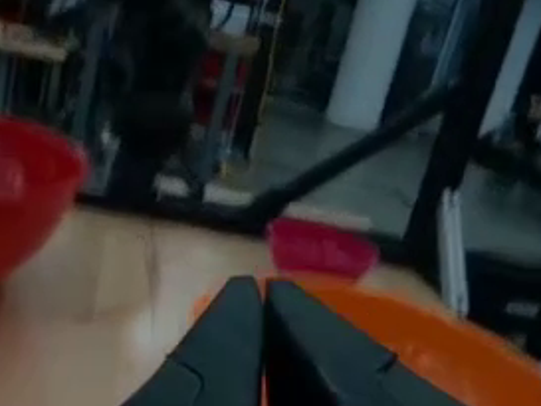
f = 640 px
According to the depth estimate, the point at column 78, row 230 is 66 cm from the camera.
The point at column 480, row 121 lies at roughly 81 cm from the camera.
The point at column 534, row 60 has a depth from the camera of 493 cm.
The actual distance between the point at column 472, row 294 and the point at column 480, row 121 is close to 24 cm.
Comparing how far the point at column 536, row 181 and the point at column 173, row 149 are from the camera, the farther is the point at column 536, row 181.
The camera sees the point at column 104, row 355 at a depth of 45 cm.
